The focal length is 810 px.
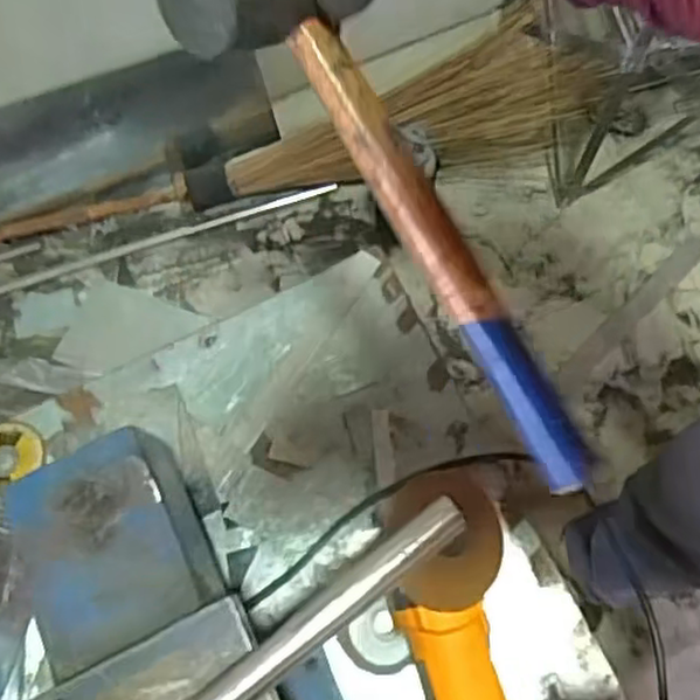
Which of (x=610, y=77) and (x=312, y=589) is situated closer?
(x=312, y=589)

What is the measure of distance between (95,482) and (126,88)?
0.908m

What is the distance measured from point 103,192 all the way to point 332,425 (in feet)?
2.776

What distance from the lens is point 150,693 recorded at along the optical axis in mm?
542

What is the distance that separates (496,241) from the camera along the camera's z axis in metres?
1.346

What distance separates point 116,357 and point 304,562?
0.745 metres

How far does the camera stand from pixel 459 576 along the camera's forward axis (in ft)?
2.088

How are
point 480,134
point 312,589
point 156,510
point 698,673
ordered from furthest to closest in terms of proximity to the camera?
point 480,134
point 698,673
point 312,589
point 156,510

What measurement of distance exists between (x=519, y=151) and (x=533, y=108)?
8.8 cm

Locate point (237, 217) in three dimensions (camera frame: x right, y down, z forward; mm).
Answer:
(-194, -233, 1404)

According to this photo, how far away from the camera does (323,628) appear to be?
527 mm

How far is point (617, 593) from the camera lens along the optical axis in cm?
102.2

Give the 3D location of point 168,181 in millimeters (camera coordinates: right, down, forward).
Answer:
(-313, -295, 1403)

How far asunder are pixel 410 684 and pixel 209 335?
358 millimetres

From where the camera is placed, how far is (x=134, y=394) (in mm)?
786

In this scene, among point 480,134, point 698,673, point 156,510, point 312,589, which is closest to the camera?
point 156,510

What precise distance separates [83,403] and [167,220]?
0.678 metres

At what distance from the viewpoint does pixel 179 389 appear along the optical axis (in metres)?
0.787

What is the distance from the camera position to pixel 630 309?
52.53 inches

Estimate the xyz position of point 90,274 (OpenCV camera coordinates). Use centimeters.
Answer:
(-43.3, -13.3, 138.7)

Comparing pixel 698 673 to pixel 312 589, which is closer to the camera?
pixel 312 589

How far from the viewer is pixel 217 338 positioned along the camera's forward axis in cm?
80.2

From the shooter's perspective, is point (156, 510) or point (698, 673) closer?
point (156, 510)
